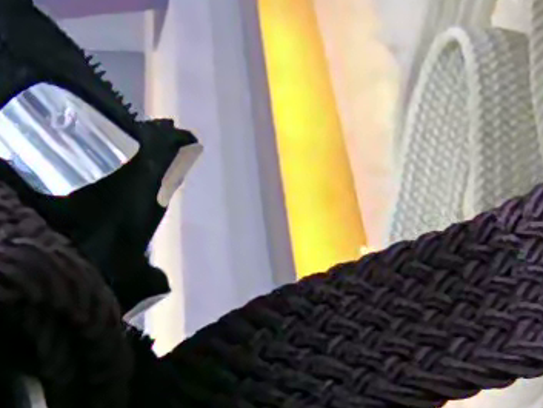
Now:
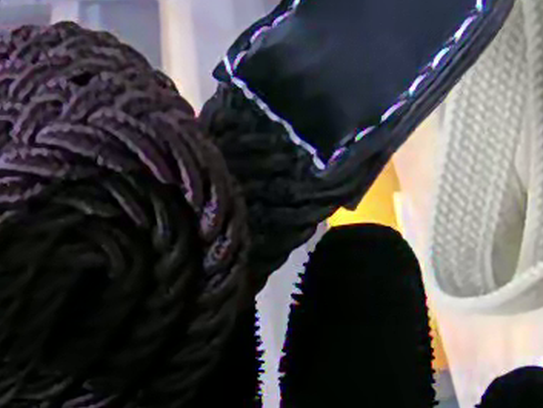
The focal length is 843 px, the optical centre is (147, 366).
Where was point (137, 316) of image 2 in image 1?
moved
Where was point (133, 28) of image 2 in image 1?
[118, 78]
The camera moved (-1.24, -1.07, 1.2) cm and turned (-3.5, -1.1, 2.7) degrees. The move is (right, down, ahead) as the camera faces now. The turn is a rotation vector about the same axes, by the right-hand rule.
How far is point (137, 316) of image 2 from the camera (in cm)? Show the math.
Same point in image 1: it moved, so can't triangulate
Estimated depth ≈ 9.8 cm
